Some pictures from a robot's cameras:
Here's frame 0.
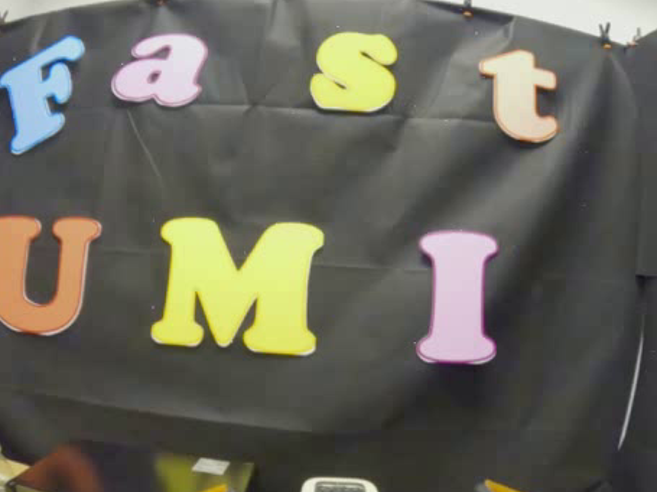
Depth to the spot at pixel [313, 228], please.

The camera depth at the spot at pixel [313, 228] is 1004 millimeters.

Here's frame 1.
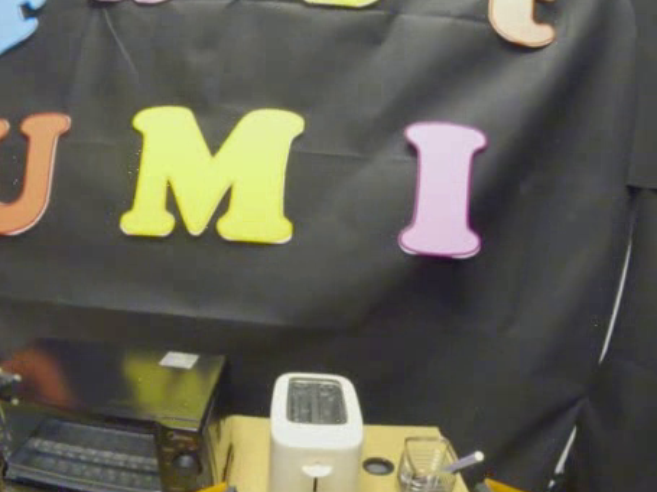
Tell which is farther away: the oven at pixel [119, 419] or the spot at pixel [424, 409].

Of the oven at pixel [119, 419] and the spot at pixel [424, 409], the one farther from the camera is the spot at pixel [424, 409].

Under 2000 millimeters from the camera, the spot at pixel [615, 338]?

Yep.

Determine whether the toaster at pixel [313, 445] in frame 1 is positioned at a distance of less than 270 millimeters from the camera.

Nope.

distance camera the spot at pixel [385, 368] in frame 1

The distance between the lens and the spot at pixel [385, 368] in frame 1 is 947 millimeters.

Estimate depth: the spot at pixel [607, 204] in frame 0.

The range from the camera to the spot at pixel [607, 204] in frame 0 is 972 millimeters.

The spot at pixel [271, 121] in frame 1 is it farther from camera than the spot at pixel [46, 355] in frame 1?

Yep.

